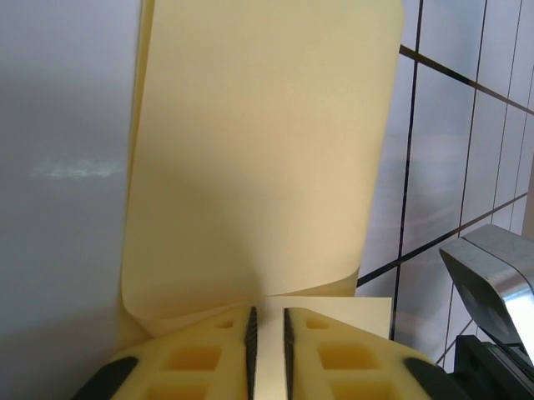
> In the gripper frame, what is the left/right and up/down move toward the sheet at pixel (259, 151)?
left 0.003 meters / up 0.044 meters
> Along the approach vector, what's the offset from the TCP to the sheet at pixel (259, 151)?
0.020 meters
